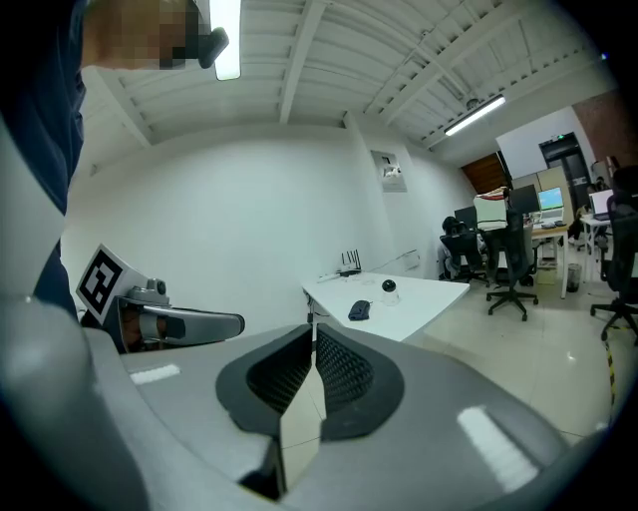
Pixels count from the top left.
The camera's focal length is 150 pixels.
### What is the distance between the camera and the surface at column 215, row 271?
A: 4.0 feet
B: 2.4 feet
A

### Which lies at the greater depth: the surface at column 404, row 153 or the surface at column 233, row 169?
A: the surface at column 404, row 153
B: the surface at column 233, row 169
A

### Work out how far the surface at column 353, row 134 is from the camera's viewpoint.
A: 5.6 feet
B: 10.3 feet
A

### What is the depth value of the surface at column 373, row 132?
A: 5.6 feet
B: 11.6 feet
A

### Depth reading at the surface at column 323, row 140?
A: 10.5 feet
B: 5.4 feet
B

### what depth is the surface at column 364, row 128 at
A: 9.3 feet
B: 1.8 feet
C: 3.1 feet
D: 5.4 feet
D

